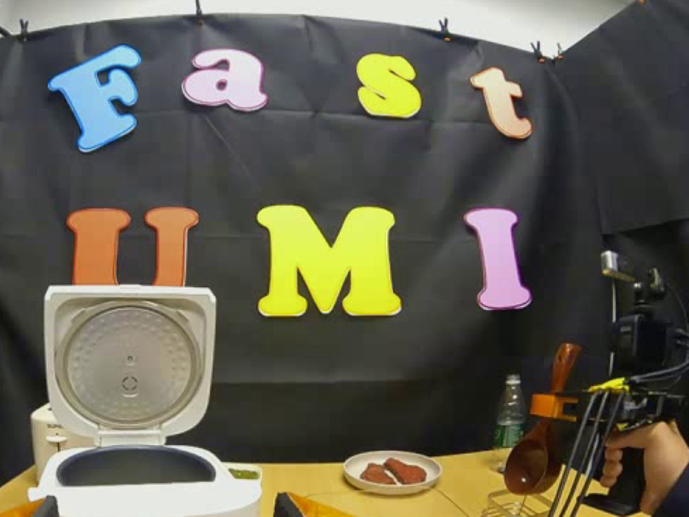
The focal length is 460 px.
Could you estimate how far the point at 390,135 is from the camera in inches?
45.19

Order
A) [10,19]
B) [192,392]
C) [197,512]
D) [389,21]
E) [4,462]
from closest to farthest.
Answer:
[197,512]
[192,392]
[4,462]
[10,19]
[389,21]

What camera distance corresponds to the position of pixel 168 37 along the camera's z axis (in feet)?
3.47

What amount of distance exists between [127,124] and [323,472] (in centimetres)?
101.6

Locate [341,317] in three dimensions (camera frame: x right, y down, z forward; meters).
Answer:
(-0.004, 0.152, 1.034)

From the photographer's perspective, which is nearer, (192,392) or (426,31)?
(192,392)

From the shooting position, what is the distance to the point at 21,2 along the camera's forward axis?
1158mm

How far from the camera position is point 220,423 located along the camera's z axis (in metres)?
0.91

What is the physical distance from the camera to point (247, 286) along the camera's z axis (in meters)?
0.99

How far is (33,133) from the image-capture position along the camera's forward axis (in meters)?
0.89

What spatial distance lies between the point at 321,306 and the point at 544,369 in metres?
0.61

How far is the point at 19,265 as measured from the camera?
32.22 inches

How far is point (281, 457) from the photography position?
942mm

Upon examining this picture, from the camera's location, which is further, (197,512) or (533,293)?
(533,293)

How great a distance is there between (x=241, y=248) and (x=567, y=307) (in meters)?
0.86

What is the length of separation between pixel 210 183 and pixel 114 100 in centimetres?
37.3

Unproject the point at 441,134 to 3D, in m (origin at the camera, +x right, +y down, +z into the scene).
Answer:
(0.289, -0.380, 1.188)

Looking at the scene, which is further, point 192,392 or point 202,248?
point 202,248

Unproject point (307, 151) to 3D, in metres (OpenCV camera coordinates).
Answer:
(-0.076, -0.297, 1.084)

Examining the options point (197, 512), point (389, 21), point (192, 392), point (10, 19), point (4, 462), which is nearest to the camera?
point (197, 512)

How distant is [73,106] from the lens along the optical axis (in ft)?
3.11

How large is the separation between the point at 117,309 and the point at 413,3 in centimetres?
152.1

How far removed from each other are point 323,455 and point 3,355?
2.639 ft
